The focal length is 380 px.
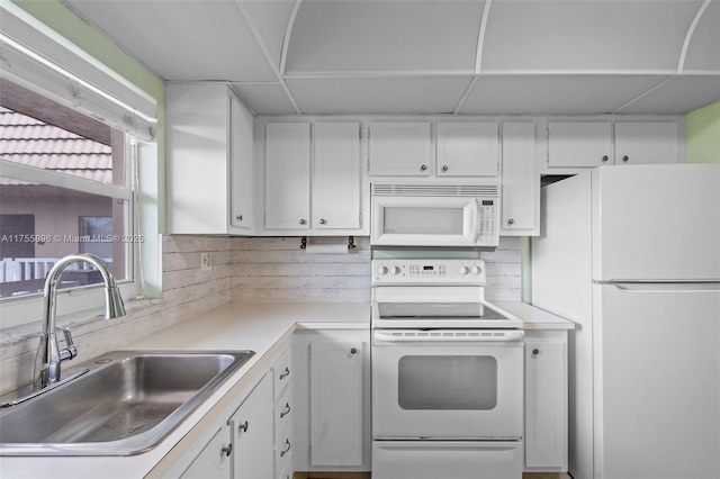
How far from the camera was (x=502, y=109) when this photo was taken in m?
2.25

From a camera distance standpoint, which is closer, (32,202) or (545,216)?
(32,202)

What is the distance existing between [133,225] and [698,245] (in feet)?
8.55

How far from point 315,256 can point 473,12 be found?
1.67 metres

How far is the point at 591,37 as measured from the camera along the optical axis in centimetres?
179

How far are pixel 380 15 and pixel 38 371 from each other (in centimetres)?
184

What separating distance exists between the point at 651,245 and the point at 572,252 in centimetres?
36

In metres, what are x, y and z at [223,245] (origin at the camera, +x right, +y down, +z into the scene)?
(-0.90, 0.04, 2.54)

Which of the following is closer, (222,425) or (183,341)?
(222,425)

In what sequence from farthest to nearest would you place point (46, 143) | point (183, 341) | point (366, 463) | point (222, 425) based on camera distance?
point (366, 463) > point (183, 341) > point (46, 143) > point (222, 425)

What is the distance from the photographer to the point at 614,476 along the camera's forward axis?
1799mm

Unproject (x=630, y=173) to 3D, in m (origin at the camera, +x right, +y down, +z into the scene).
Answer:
(1.26, -0.31, 1.79)

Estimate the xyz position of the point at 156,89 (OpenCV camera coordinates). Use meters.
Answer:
(-0.98, -0.73, 1.86)

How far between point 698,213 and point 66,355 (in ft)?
8.35

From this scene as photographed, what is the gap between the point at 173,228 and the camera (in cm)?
191

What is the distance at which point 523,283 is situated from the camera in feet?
8.57

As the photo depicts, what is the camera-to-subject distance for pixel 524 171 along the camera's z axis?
2.34 m

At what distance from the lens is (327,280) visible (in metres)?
2.64

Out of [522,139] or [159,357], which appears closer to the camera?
[159,357]

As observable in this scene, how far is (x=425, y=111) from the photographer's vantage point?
2.30m

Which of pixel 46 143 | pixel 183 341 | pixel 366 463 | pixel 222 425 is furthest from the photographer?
pixel 366 463

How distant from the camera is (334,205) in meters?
2.36

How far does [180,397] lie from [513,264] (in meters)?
2.13
